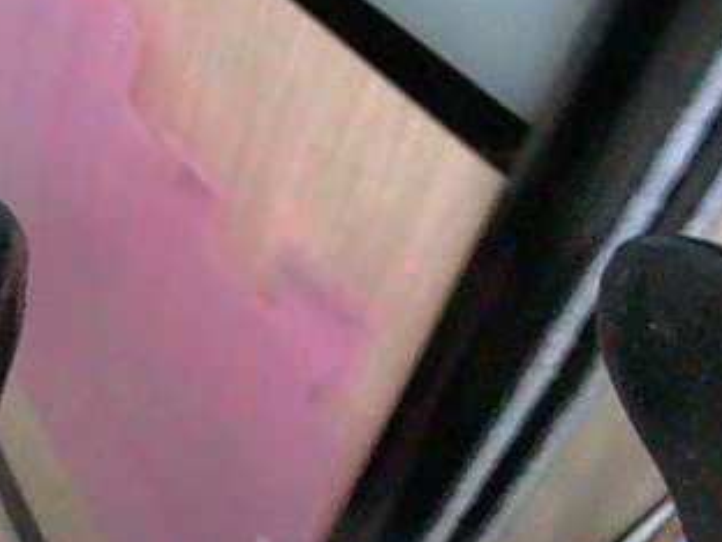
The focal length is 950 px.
(1) I'm trying to figure out how much farther back the spot at pixel (98, 147) is than the spot at pixel (262, 147). Any idea?
A. 13.2 cm B. 26.9 cm
Solution: A
(2) depth of the spot at pixel (200, 142) relative to the spot at pixel (297, 15), how much more
A. 14.0 cm B. 7.9 cm
Solution: B
(3) Report the depth value at the spot at pixel (436, 84).
A. 73.0 cm B. 35.5 cm
Solution: B
(4) what depth is the spot at pixel (690, 107) at
A. 29.2 cm B. 57.6 cm
Solution: A
